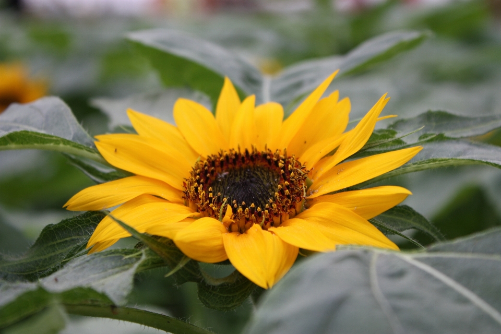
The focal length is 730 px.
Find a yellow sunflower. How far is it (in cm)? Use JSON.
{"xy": [247, 182], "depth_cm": 33.8}
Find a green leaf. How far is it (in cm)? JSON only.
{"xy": [346, 66], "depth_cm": 39.9}
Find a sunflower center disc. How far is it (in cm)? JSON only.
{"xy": [248, 188], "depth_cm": 33.4}
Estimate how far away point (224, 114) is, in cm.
34.7
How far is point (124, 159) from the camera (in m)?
0.32
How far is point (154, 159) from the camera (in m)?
0.32
